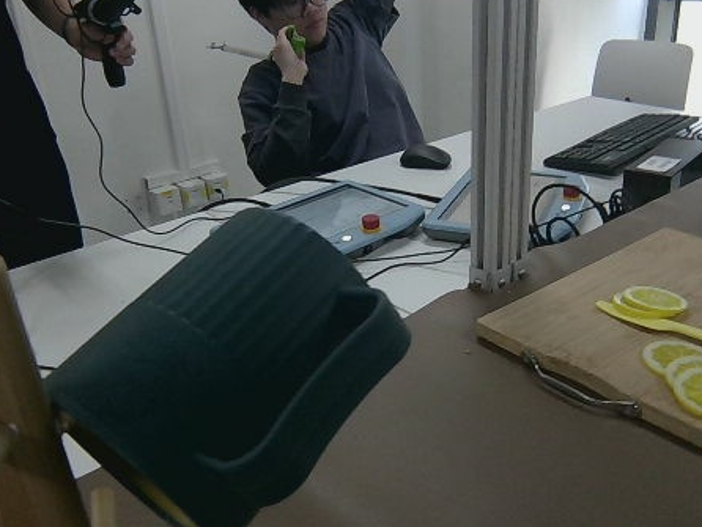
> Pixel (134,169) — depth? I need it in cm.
261.2 cm
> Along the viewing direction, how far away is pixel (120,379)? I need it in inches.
8.4 in
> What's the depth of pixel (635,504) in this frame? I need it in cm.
48.4 cm
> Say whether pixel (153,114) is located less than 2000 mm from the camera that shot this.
no
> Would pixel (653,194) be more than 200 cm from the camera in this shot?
no
